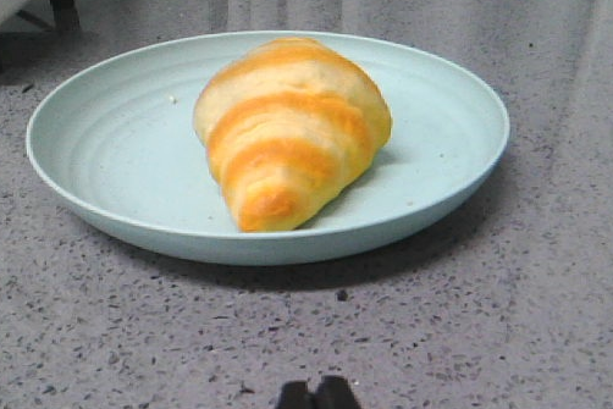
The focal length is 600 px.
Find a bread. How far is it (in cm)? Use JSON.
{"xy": [292, 127], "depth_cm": 22.7}
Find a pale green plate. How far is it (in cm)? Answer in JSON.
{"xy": [109, 153], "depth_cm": 27.8}
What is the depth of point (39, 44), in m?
0.412
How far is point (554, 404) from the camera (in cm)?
16.9
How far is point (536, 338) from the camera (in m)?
0.190
